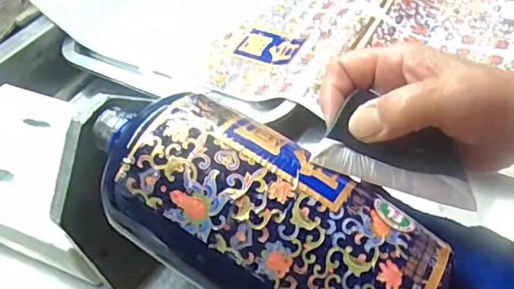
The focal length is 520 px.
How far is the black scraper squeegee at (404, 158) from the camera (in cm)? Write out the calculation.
Edges: (309, 150), (476, 203)
Physical size: about 9.0 cm
Apparent size = sqrt((476 - 309)^2 + (203 - 150)^2) = 175 px
Distance from the camera = focal length * physical size / apparent size = 520 * 9.0 / 175 = 26.7 cm
